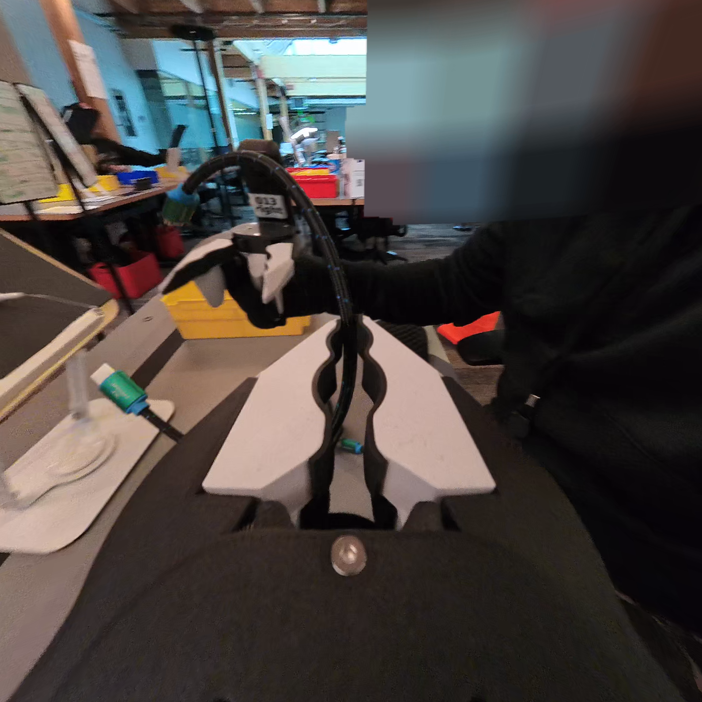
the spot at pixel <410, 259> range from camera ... 323.8 centimetres.
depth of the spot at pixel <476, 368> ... 161.3 centimetres.
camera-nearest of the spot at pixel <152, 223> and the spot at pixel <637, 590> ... The spot at pixel <637, 590>.
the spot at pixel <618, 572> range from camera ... 28.0 centimetres.
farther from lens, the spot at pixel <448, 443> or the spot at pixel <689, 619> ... The spot at pixel <689, 619>.
